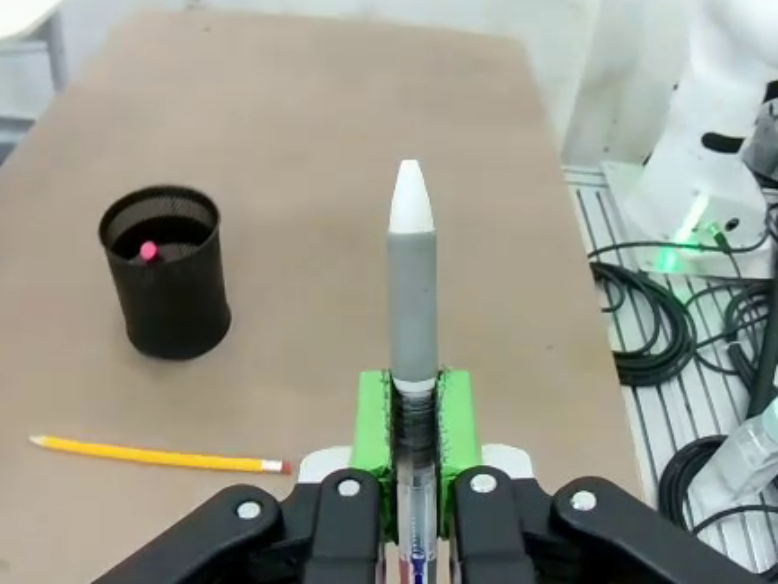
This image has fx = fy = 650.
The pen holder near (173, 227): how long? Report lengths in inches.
It measures roughly 4.8 inches.

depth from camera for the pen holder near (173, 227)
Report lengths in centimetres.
Roughly 45.5 centimetres from the viewpoint.

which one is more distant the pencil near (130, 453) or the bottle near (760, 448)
The bottle.

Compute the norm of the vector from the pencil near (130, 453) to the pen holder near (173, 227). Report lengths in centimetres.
Estimated: 16.4 centimetres.

